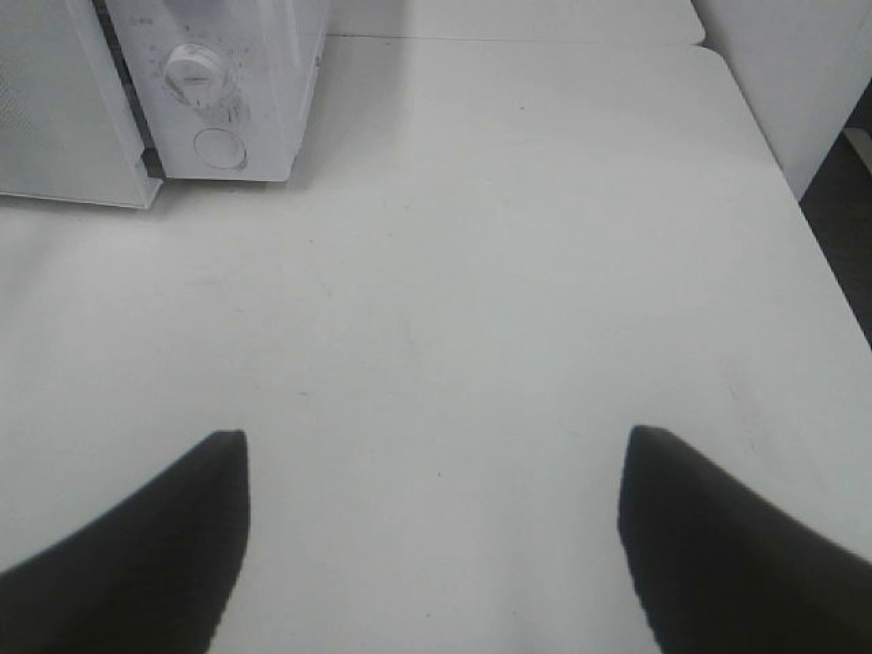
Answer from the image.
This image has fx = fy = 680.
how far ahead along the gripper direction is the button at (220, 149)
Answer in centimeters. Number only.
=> 40.1
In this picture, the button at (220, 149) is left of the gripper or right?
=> left
